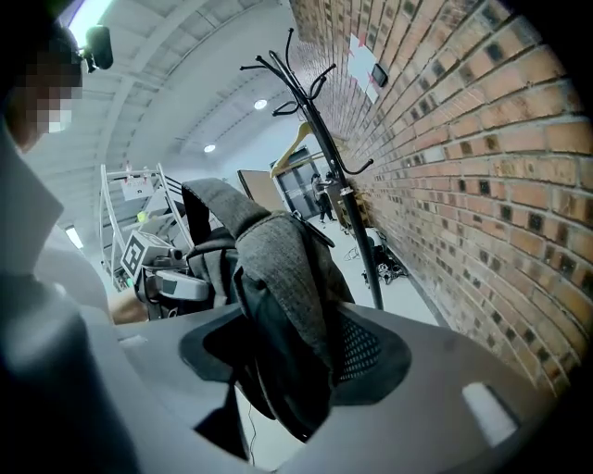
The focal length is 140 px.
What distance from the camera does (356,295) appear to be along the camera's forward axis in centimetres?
124.7

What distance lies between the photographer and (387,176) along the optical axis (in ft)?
2.92

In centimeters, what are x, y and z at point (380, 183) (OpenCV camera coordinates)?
(74.7, -46.5, 110.7)

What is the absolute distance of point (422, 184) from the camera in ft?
1.75

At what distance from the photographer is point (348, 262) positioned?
6.055ft

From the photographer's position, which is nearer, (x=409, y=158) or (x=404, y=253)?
(x=409, y=158)

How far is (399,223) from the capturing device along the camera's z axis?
997 millimetres

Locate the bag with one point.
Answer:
(283,297)

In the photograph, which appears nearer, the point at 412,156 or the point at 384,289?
the point at 412,156

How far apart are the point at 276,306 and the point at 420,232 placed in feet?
3.31

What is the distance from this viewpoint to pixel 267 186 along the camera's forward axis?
2494 mm

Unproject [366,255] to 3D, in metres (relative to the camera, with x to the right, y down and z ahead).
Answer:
(0.296, 0.087, 0.558)

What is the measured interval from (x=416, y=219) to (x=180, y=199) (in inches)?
213.23

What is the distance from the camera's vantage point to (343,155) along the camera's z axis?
211.1 cm

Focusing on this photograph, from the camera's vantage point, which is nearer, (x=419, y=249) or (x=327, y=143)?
(x=327, y=143)

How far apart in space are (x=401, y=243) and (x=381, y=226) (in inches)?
21.54

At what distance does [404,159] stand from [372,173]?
2.165 feet

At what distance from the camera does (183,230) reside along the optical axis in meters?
1.12
